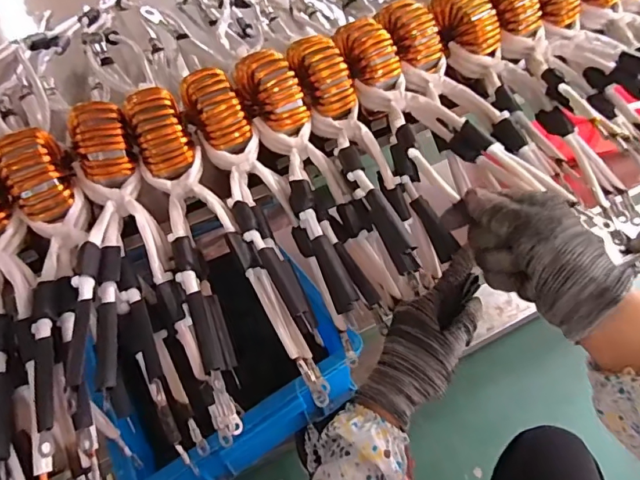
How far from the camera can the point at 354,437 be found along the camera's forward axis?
34.7 cm

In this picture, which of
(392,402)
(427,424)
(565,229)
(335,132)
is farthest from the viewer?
(427,424)

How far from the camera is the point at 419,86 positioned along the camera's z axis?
451mm

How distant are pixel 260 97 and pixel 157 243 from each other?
149 millimetres

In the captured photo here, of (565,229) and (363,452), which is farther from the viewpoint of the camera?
(363,452)

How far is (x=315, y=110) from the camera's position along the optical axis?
0.418 m

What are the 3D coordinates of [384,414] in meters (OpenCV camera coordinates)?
(0.051, 0.136, 0.358)

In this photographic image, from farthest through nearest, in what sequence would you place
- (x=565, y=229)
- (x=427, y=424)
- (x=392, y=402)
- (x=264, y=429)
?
(x=427, y=424), (x=264, y=429), (x=392, y=402), (x=565, y=229)

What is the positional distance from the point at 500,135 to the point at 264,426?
0.455 meters

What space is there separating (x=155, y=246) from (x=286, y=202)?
0.115 meters

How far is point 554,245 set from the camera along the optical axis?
28.9 cm

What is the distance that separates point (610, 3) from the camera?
19.15 inches

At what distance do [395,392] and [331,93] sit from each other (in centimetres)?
26.4

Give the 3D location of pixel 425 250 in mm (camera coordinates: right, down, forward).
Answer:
(99, 10, 431)

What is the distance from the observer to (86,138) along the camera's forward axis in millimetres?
364

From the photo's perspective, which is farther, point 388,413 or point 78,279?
point 388,413

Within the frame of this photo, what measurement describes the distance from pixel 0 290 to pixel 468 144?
398 mm

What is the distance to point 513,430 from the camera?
112.5cm

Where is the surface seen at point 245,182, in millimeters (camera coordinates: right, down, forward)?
(-64, -50, 396)

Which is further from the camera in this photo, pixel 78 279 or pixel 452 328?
pixel 452 328

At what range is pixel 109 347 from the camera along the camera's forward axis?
0.995 feet

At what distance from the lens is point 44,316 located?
0.321 meters

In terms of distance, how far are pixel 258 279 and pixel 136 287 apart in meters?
0.092
